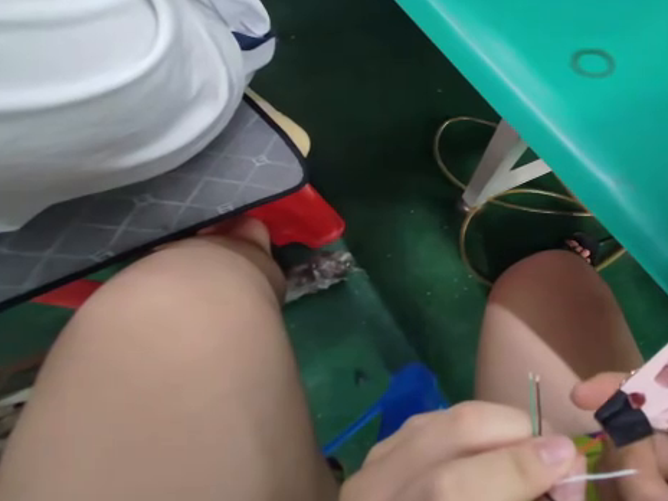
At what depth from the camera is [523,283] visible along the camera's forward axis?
0.430m

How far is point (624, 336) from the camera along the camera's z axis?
0.362 meters

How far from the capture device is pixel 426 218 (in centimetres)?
103.7

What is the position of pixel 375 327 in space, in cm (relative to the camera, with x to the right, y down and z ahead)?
(9.2, 19.3, 101.1)

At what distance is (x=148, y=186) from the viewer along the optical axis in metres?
0.552

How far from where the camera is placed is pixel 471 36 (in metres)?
0.244

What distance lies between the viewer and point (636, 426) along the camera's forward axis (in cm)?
16.2

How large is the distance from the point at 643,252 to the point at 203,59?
0.408m

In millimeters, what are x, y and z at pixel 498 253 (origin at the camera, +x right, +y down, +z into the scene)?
(347, 26, 988)

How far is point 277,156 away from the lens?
552 mm

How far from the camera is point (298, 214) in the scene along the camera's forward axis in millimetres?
917

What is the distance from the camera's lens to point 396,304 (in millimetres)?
1023

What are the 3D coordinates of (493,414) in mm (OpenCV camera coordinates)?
(58, 77, 181)
